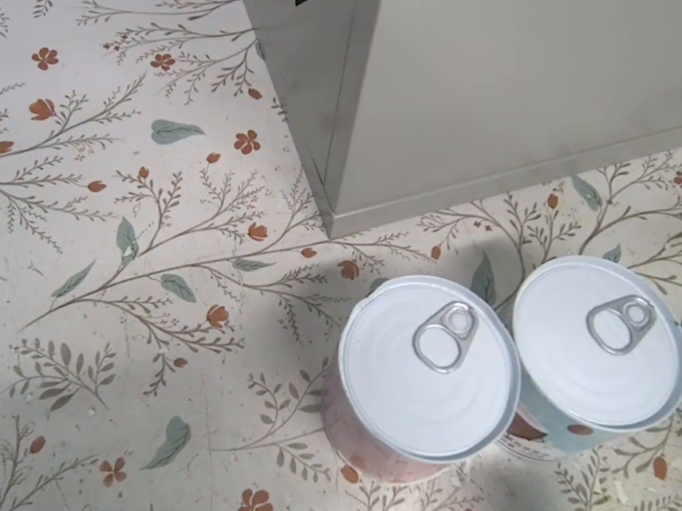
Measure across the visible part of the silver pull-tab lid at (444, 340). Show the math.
True size ≈ 3.1 cm
Edge pixels: (423, 362), (473, 312)
Size in pixels = √((473 − 423)² + (362 − 312)²) = 71 px
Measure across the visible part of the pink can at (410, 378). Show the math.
True size ≈ 7.4 cm
Edge pixels: (337, 358), (514, 407)
Size in pixels = √((514 − 337)² + (407 − 358)²) = 184 px
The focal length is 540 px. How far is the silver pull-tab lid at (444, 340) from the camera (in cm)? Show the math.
Distance = focal length × true size ÷ size in pixels = 540 × 3.1 ÷ 71 = 23.6 cm
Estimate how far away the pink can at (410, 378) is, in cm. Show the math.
Distance = focal length × true size ÷ size in pixels = 540 × 7.4 ÷ 184 = 21.7 cm
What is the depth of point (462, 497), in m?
0.259
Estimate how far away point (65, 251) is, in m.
0.294
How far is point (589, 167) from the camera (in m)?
0.336
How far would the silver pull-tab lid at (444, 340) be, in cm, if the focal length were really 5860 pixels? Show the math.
Distance = focal length × true size ÷ size in pixels = 5860 × 3.1 ÷ 71 = 255.9 cm
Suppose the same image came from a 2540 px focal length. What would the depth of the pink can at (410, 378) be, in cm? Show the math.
Distance = focal length × true size ÷ size in pixels = 2540 × 7.4 ÷ 184 = 102.2 cm
